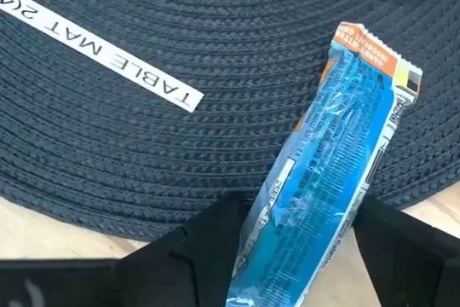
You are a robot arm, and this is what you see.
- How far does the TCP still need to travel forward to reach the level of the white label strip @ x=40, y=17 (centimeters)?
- Roughly 1.8 centimeters.
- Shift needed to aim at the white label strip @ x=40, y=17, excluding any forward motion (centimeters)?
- The offset is 9.7 centimeters left and 6.8 centimeters up.
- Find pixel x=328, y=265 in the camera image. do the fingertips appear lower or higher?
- In the camera image, the fingertips appear higher than pixel x=328, y=265.
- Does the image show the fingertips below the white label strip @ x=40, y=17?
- Yes.
